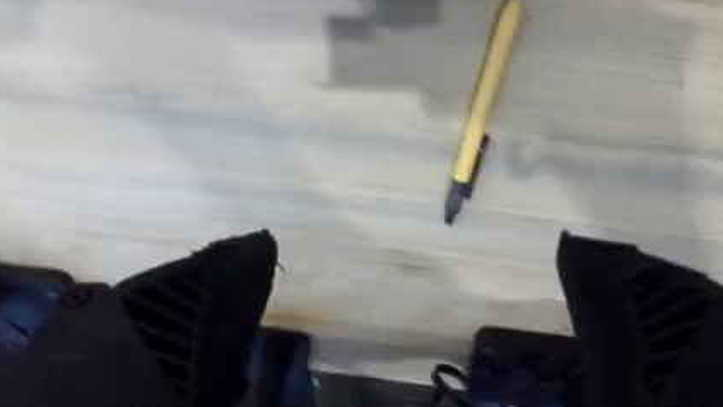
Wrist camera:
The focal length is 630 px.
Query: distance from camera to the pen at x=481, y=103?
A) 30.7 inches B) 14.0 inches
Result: B) 14.0 inches
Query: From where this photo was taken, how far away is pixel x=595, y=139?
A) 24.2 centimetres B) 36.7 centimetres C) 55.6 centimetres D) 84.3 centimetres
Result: B) 36.7 centimetres
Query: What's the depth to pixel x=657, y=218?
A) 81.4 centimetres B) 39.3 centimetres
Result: B) 39.3 centimetres
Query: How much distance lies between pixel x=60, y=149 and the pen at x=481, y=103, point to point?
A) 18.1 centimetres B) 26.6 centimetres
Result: B) 26.6 centimetres
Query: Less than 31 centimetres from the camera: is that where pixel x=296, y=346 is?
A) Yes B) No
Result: B) No
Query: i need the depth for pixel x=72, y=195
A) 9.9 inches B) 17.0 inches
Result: B) 17.0 inches
